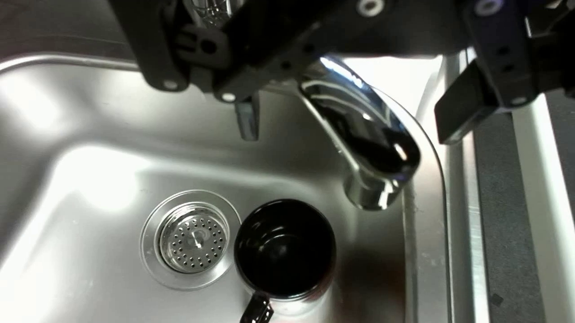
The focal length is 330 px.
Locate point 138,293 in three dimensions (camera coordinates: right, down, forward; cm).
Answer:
(-15.8, 13.7, 34.5)

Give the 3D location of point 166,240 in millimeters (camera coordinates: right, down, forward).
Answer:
(-137, 87, 368)

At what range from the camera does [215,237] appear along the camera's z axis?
370 mm

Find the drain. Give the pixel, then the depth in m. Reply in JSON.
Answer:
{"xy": [194, 240], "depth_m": 0.369}

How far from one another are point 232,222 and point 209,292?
7.7cm

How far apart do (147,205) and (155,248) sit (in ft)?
0.168

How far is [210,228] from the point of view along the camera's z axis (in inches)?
14.74

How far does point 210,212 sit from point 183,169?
0.063 metres

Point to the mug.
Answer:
(285, 246)

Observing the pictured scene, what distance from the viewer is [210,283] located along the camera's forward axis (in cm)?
35.4

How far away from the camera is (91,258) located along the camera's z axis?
1.172 ft

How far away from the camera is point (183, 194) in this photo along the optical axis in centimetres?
38.6

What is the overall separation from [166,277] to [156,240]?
1.66 inches

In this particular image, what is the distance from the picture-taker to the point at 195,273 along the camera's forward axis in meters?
0.357

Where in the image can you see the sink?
(429, 256)

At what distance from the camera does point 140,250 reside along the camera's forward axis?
36.2cm

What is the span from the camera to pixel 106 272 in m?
0.352
